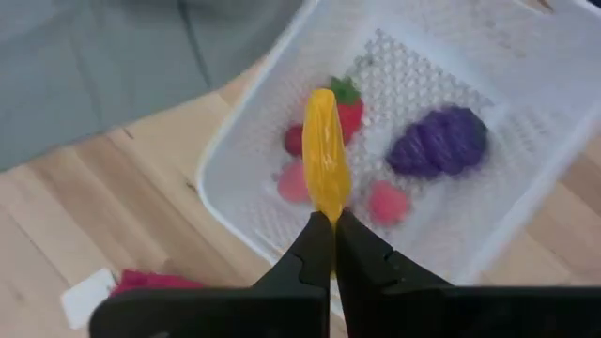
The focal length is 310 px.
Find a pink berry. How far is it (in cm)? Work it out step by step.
Pixel: (389, 202)
Endpoints: (388, 182), (388, 225)
Span in the image = 225 − 182 = 43 px
Actual span ≈ 3.1 cm
Depth = focal length × actual span / span in the image = 310 × 3.1 / 43 = 22.3 cm
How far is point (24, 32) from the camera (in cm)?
28.4
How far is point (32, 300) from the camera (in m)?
0.280
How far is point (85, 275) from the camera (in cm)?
27.3
